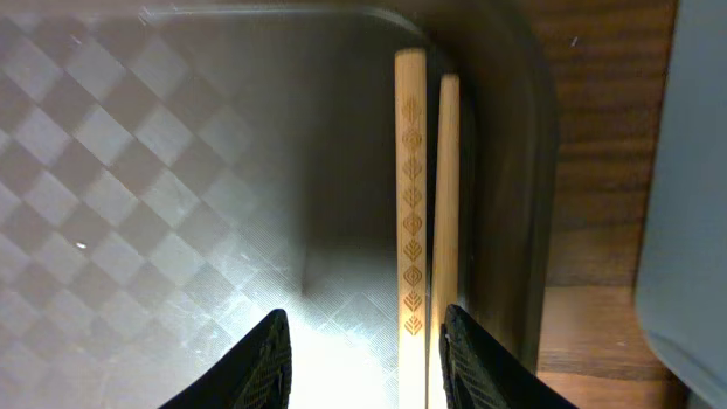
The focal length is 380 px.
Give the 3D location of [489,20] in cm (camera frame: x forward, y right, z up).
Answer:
(9.5, 3.2, 4.6)

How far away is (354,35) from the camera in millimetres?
97

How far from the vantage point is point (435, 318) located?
10.4 centimetres

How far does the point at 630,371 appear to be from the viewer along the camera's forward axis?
112 millimetres

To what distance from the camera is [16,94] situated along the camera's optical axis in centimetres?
10.3

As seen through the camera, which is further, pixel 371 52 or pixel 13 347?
pixel 13 347

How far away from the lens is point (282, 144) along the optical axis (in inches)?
4.07

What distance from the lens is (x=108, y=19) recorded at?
9.9 cm

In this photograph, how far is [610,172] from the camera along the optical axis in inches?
4.02

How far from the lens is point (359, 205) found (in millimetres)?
106

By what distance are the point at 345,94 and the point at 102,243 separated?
8.4 centimetres

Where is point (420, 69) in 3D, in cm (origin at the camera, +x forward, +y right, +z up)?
(9.4, 1.4, 3.3)

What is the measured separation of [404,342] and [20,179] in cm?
12.0

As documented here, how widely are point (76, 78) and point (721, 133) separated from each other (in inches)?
6.44

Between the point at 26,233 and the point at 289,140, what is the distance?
85 mm

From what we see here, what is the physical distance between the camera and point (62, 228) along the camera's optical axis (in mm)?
110

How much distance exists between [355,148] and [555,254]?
0.063 meters

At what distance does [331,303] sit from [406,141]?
52mm

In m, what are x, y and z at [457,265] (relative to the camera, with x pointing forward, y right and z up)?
(0.103, 0.026, -0.017)

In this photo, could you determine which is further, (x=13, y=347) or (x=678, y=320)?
(x=13, y=347)

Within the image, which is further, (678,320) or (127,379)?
(127,379)
